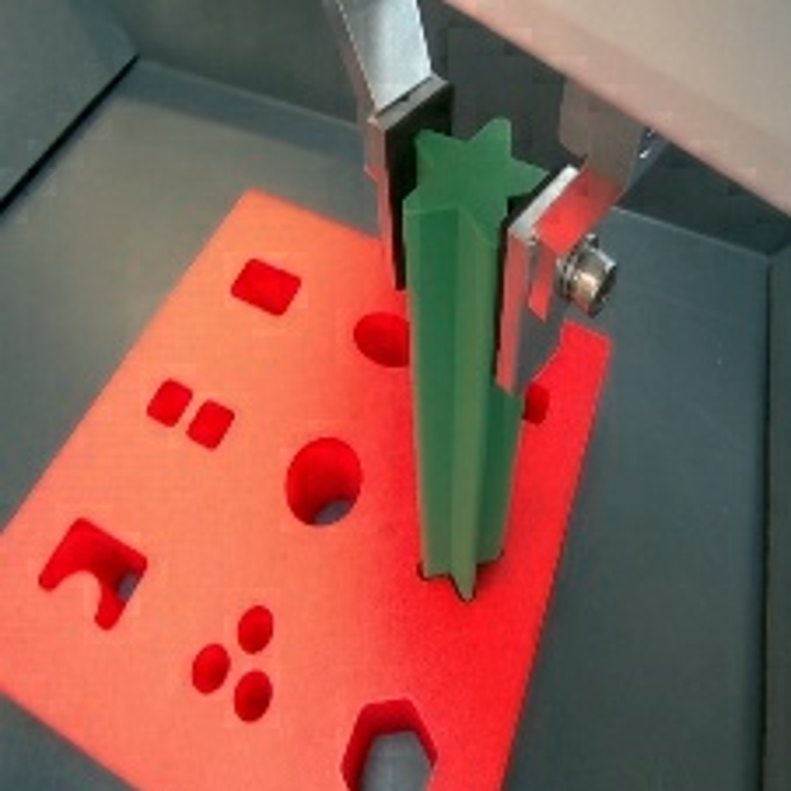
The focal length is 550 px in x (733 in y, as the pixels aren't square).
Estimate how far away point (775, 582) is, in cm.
28.4
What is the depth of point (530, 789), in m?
0.25
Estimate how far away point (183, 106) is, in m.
0.45
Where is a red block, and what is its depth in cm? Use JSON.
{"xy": [215, 593], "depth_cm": 23.1}
